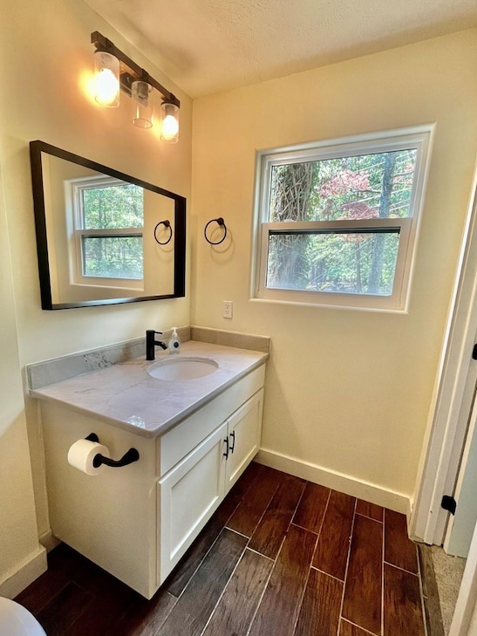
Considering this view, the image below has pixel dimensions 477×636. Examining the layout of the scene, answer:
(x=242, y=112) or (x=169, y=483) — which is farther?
(x=242, y=112)

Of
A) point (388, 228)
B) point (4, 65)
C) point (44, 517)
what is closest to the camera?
point (4, 65)

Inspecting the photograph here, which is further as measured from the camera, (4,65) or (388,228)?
(388,228)

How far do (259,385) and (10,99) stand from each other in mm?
1683

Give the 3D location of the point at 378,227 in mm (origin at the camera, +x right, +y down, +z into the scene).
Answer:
(739, -474, 1592)

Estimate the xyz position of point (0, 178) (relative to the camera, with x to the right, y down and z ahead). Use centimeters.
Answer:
(-80, -47, 98)

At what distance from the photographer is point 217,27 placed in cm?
133

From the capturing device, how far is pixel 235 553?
4.40 ft

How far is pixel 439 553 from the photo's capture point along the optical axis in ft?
4.61

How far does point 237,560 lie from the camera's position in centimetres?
131

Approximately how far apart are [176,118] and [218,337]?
49.7 inches

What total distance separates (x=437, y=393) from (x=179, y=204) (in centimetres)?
172

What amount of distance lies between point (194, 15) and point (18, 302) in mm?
1382

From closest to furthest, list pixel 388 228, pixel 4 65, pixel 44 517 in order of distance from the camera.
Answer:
pixel 4 65 < pixel 44 517 < pixel 388 228

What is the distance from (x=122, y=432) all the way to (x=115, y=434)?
37 millimetres

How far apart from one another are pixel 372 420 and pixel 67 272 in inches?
68.0

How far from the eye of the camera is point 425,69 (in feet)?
4.56

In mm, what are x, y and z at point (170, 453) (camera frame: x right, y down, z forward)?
(-245, 486, 1021)

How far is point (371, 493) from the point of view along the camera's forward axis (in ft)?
5.56

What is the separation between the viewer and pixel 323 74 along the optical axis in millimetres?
1572

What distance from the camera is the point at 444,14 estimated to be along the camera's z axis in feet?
4.09

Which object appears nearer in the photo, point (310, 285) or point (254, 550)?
point (254, 550)

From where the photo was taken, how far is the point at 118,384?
125 centimetres
